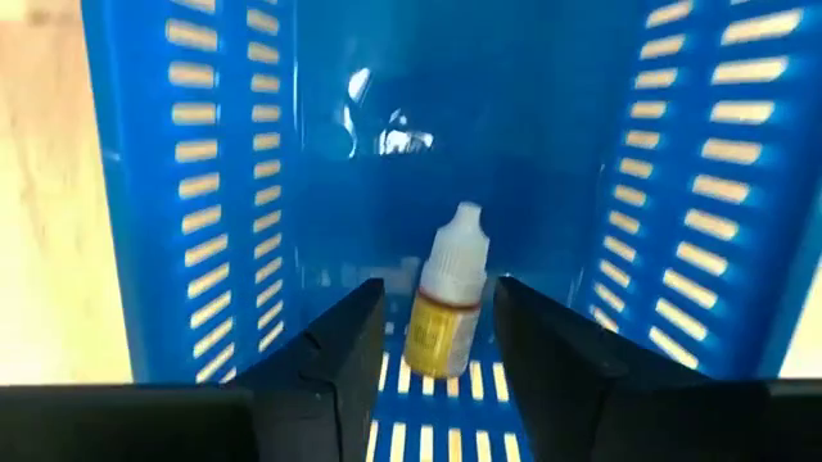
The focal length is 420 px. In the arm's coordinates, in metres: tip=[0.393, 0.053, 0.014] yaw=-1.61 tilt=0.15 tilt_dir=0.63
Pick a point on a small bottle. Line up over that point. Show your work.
Small bottle: pixel (447, 302)
Where the gripper would land: (448, 294)
Error right in the image ≈ -0.001 m
Error up in the image ≈ -0.002 m
Image right, in the arm's axes = (cos(yaw), sin(yaw)) = (cos(-1.61), sin(-1.61)) = (-0.039, -0.999)
Image up, in the arm's axes = (-sin(yaw), cos(yaw)) = (0.999, -0.039)
Move = error right × image right + error up × image up = -0.001 × (-0.039, -0.999) + (-0.002) × (0.999, -0.039) = (-0.002, 0.001) m
Goal = tip + move = (0.393, 0.053) + (-0.002, 0.001) = (0.391, 0.054) m
Distance to move = √((-0.002)² + 0.001²) = 0.002 m
Lined up before the move (within 0.02 m)? 0.002 < 0.02, so yes
